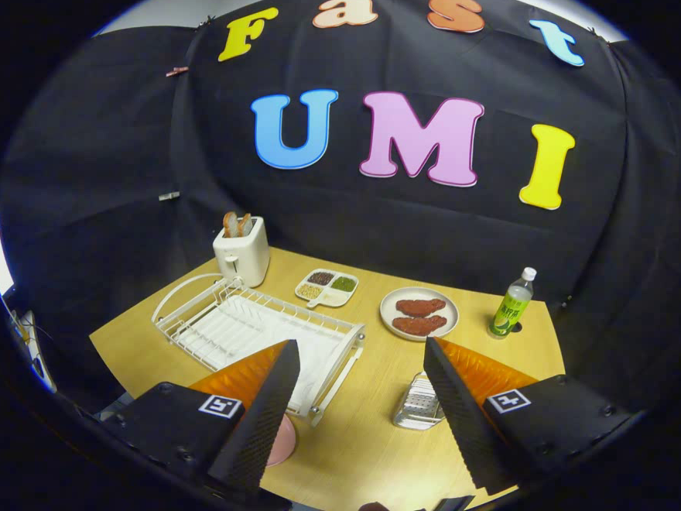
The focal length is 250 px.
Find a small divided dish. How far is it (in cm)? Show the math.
Position in the image: (323, 285)
Edge pixels: (295, 288), (356, 286)
Apparent size = sqrt((356 - 295)^2 + (288 - 286)^2) = 61 px
Real size ≈ 17.1 cm
Depth = focal length * real size / apparent size = 250 * 17.1 / 61 = 70.1 cm
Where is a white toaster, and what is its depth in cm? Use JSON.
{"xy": [241, 252], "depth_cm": 61.3}
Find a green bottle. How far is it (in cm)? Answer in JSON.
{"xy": [520, 289], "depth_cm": 46.2}
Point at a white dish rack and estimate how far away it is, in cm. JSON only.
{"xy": [244, 320], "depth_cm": 53.7}
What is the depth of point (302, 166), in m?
0.79
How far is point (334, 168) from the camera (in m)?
0.78
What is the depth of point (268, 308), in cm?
58.0
